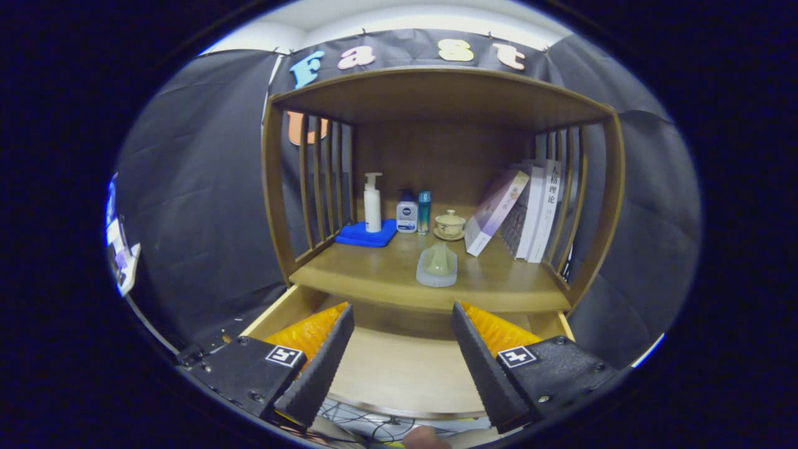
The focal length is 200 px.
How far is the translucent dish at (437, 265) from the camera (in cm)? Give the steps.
Physical span ~ 7.0 cm
Edges: (417, 263), (457, 266)
Span in pixels = sqrt((457 - 417)**2 + (266 - 263)**2) = 40 px
Depth = focal length * physical span / span in pixels = 200 * 7.0 / 40 = 35.0 cm
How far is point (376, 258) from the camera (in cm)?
42.9
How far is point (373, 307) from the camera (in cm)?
41.7
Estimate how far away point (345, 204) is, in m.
0.568
